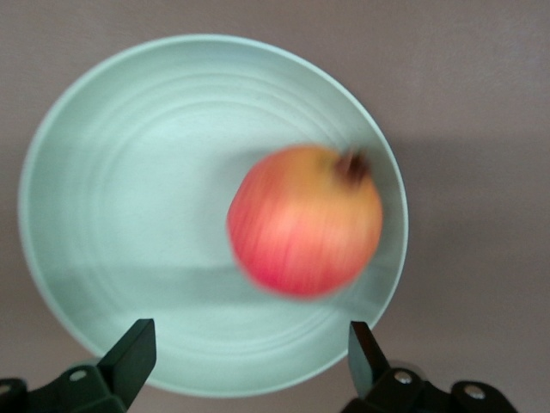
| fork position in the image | not in view |
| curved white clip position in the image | no curved white clip in this image |
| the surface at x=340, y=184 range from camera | 16.3 cm |
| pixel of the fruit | x=305, y=219 |
